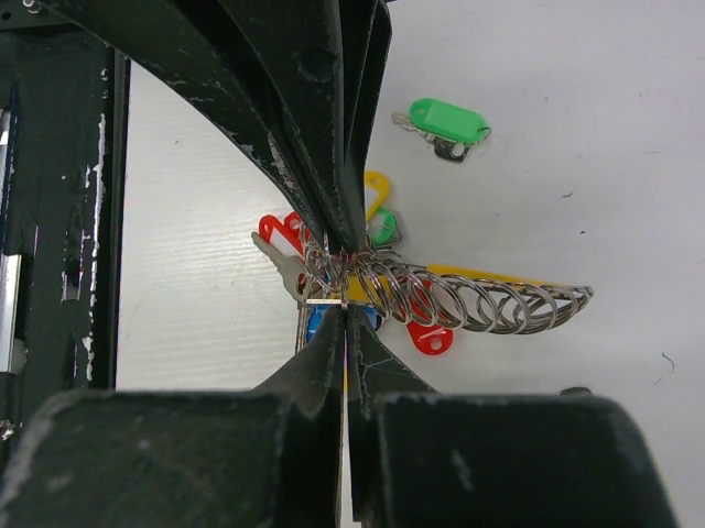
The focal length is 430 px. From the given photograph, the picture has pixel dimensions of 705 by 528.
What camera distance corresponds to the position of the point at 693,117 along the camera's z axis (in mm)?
258

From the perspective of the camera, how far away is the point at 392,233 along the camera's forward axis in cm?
24.7

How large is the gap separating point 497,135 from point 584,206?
0.066 m

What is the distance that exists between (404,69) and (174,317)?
8.19 inches

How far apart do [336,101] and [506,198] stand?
0.181m

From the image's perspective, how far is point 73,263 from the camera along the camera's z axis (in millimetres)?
255

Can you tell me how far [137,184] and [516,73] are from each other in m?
0.248

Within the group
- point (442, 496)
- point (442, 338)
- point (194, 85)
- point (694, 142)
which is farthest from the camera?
point (694, 142)

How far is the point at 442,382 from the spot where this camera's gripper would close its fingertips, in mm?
107

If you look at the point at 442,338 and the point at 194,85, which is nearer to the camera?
the point at 194,85

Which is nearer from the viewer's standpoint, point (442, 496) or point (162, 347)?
point (442, 496)

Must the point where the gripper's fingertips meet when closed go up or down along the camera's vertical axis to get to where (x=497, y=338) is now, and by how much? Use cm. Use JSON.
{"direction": "down", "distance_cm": 2.3}

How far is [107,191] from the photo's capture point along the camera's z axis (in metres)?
0.265

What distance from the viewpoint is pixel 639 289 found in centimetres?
23.7

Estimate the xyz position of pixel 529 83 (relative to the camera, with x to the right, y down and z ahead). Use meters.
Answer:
(0.111, -0.115, 0.268)

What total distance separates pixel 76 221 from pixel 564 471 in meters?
0.298

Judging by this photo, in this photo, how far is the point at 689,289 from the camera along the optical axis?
0.236 m

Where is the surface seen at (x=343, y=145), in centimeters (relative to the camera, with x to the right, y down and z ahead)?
(-0.2, -3.1, 11.2)

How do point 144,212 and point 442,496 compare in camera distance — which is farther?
point 144,212

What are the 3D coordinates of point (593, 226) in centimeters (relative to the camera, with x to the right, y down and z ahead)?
(13.9, -2.3, 24.7)

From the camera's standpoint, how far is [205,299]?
0.248 m

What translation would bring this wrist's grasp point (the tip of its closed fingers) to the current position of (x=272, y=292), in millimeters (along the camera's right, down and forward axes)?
(-44, -2, 98)

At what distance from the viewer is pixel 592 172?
254 mm

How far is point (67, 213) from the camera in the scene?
262 millimetres

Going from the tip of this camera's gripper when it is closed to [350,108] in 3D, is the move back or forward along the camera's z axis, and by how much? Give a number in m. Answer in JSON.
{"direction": "back", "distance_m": 0.032}

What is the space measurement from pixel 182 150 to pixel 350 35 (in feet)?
0.632

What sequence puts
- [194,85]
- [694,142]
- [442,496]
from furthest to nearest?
[694,142], [194,85], [442,496]
